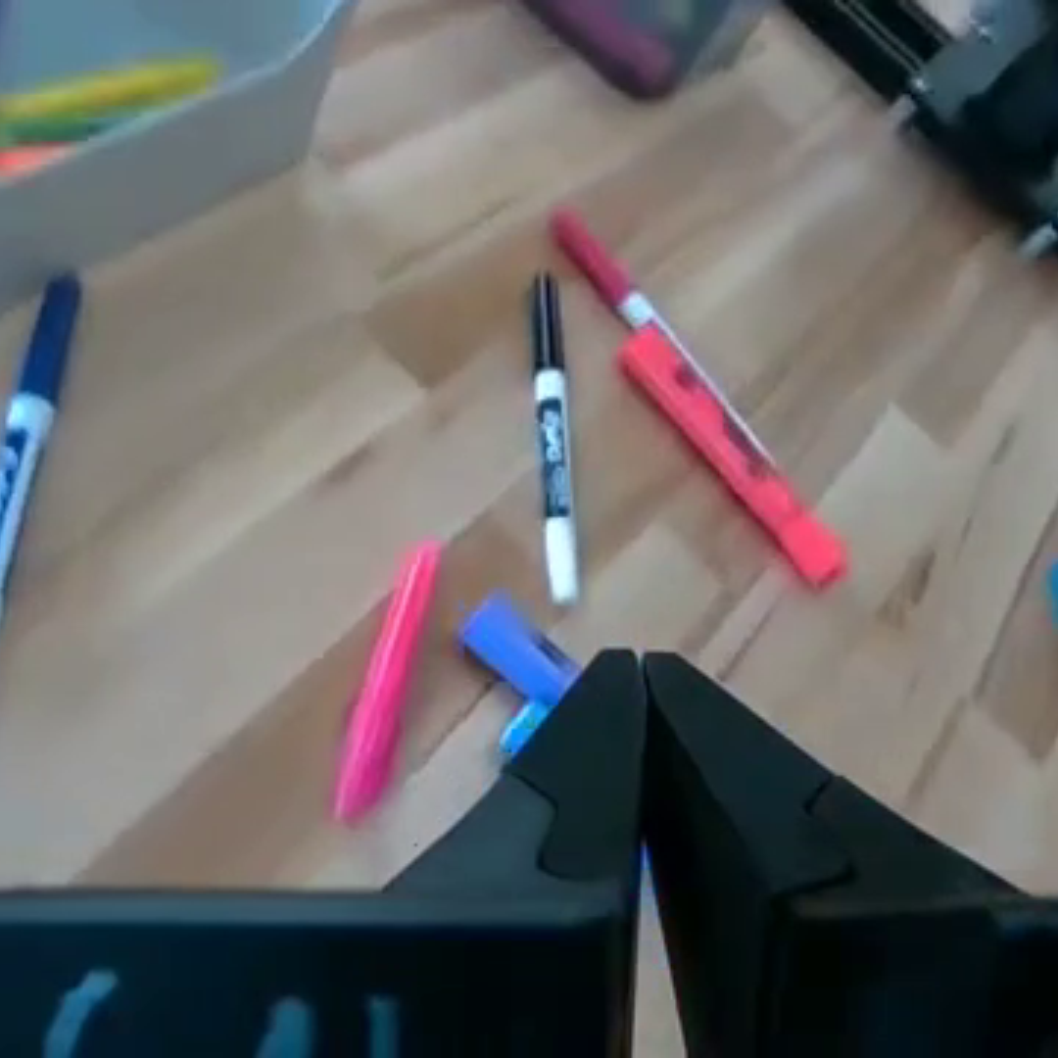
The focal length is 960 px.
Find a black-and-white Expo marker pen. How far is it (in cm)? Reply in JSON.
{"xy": [548, 342], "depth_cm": 35.8}
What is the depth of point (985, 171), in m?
0.531
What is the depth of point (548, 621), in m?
0.314
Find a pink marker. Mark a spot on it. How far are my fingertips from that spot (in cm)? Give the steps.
Where the fingertips would meet: at (653, 704), depth ≈ 11.0 cm
Pink marker: at (386, 680), depth ≈ 27.6 cm
Forward = object depth - fingertip depth = 27.6 - 11.0 = 16.6 cm
Right of the fingertips ≈ -6.2 cm
Down from the fingertips ≈ 2.2 cm
Total distance = √(forward² + right² + down²) = √(16.6² + (-6.2)² + 2.2²) = 17.9 cm
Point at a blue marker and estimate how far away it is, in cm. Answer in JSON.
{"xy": [39, 386], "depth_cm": 27.4}
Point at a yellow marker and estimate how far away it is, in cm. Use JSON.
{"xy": [157, 83], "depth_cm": 33.9}
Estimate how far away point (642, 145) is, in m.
0.445
